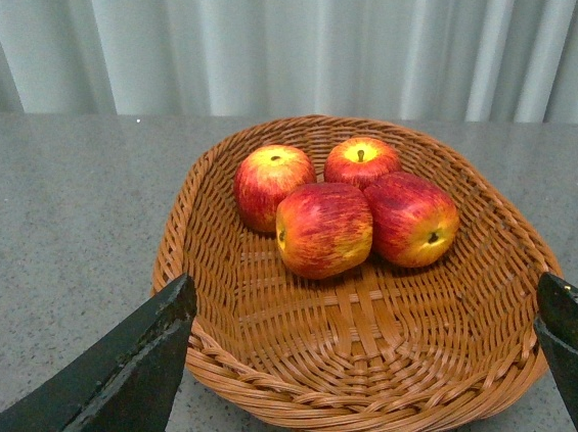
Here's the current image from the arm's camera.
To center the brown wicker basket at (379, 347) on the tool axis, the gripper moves 3 cm right and 14 cm down.
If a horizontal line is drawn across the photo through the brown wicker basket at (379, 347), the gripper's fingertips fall above it.
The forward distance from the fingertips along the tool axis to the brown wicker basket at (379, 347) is 9 cm.
